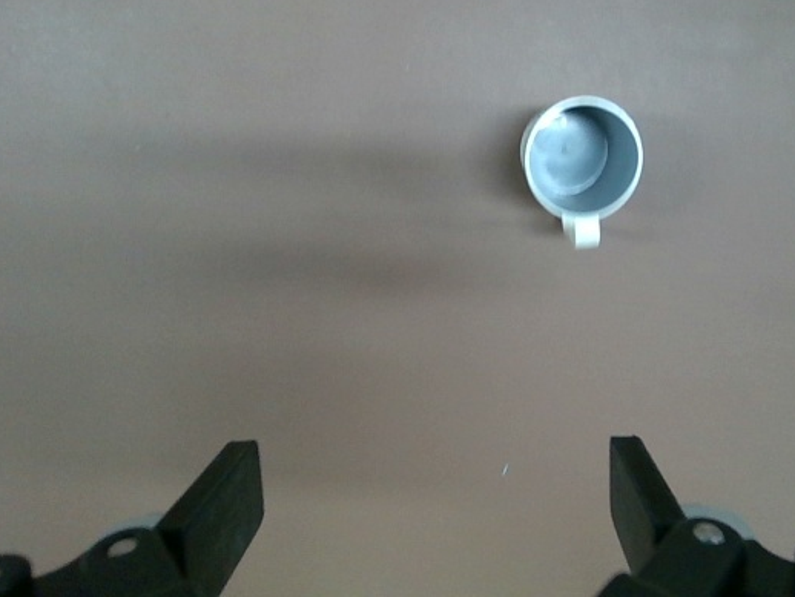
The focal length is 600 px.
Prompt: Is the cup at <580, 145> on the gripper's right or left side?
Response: right

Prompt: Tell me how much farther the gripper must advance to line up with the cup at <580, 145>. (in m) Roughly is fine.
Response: 0.33

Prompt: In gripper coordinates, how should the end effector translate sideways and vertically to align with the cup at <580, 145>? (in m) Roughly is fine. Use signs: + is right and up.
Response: (0.10, 0.09)

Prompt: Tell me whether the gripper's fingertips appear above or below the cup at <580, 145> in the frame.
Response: below

